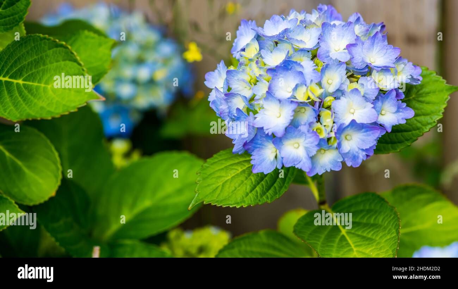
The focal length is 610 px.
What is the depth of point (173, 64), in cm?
64.2
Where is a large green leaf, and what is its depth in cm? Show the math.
Position in the image: (147, 196)
Opposite edges: (94, 233), (200, 160)
Size in pixels = sqrt((200 - 94)^2 + (233 - 160)^2) = 129 px
Physical size: about 10.0 cm
Distance from the camera = focal length * physical size / size in pixels = 610 * 10.0 / 129 = 47.3 cm
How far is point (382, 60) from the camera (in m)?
0.342
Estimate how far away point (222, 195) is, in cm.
34.8
